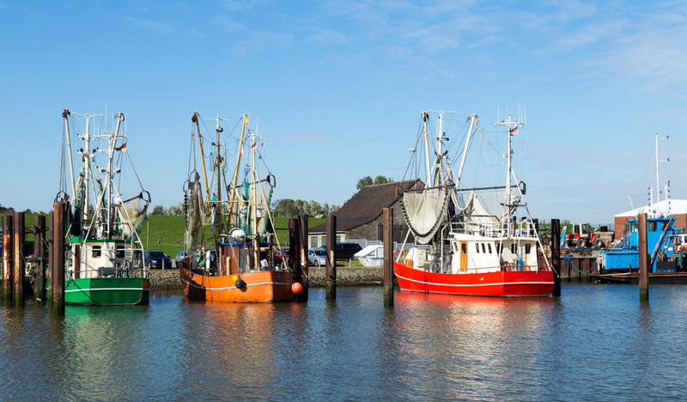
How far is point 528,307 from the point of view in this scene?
35.8m

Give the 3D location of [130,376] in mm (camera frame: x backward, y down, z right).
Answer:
(-20953, 4847, -5866)

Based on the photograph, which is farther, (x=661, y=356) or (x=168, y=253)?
(x=168, y=253)

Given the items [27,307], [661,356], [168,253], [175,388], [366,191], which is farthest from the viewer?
[366,191]

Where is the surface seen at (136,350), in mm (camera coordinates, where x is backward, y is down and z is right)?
(-24875, 4910, -6767)

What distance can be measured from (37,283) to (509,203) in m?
24.7

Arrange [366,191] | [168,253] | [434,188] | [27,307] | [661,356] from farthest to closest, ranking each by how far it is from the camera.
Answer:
[366,191], [168,253], [434,188], [27,307], [661,356]

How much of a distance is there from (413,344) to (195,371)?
776 centimetres

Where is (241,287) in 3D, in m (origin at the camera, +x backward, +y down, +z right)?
(-36.56, 4.16, -4.90)

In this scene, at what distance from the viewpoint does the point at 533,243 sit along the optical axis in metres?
40.2

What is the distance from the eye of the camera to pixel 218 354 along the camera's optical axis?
945 inches

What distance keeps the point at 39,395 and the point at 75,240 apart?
761 inches

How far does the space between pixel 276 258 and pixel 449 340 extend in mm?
19106

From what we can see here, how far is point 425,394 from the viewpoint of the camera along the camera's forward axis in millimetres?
18656

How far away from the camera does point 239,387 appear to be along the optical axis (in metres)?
19.4

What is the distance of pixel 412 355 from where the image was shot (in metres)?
23.8

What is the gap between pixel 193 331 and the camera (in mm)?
28578

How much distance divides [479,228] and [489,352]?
1967 centimetres

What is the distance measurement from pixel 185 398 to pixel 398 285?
1243 inches

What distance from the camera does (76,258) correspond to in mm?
36625

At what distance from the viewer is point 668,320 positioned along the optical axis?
31.2 metres

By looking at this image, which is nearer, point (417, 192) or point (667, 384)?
point (667, 384)

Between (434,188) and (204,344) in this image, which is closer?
(204,344)
